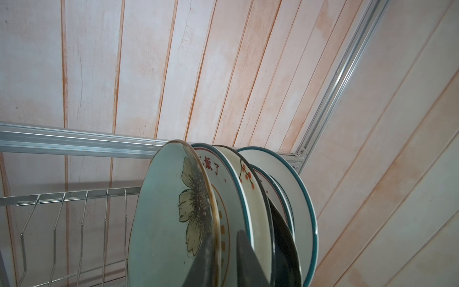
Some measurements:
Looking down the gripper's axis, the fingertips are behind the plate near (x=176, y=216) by 5 cm.
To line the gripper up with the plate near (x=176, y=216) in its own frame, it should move 5 cm to the left and 4 cm down.
